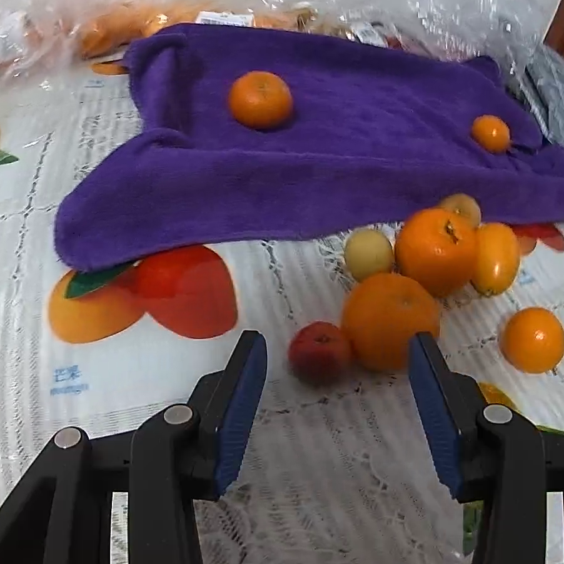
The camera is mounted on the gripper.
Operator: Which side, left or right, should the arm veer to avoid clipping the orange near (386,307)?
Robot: left
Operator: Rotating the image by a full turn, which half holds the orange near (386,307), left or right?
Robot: right
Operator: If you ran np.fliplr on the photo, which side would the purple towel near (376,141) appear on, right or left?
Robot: left
